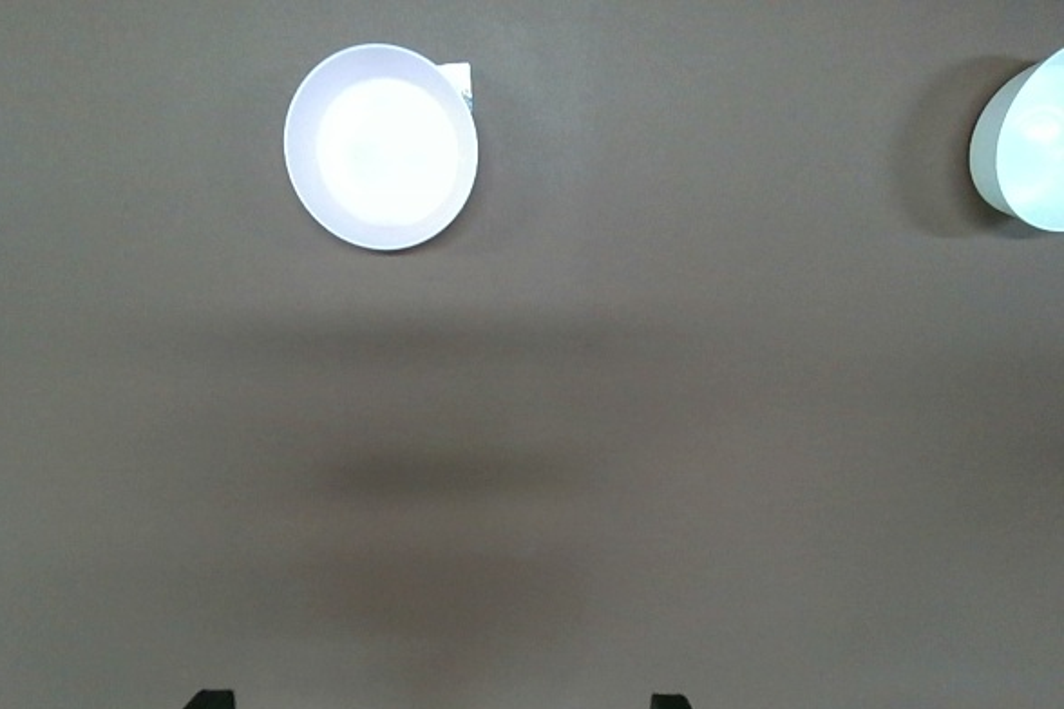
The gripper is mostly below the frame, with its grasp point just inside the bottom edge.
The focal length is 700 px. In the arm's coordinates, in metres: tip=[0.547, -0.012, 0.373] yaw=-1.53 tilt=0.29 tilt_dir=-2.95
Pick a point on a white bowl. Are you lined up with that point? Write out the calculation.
White bowl: at (379, 127)
Where the gripper would land: (452, 338)
Gap right in the picture ≈ -0.044 m
Gap up in the picture ≈ 0.144 m
Picture right, in the arm's axes = (cos(yaw), sin(yaw)) = (cos(-1.53), sin(-1.53)) = (0.041, -0.999)
Picture up, in the arm's axes = (-sin(yaw), cos(yaw)) = (0.999, 0.041)
Move = gap right × picture right + gap up × picture up = -0.044 × (0.041, -0.999) + 0.144 × (0.999, 0.041) = (0.142, 0.050) m
New position = tip + move = (0.547, -0.012) + (0.142, 0.050) = (0.689, 0.038) m
Length of the move = √(0.142² + 0.050²) = 0.151 m
Lined up (within 0.02 m)? 0.151 ≥ 0.02, so no
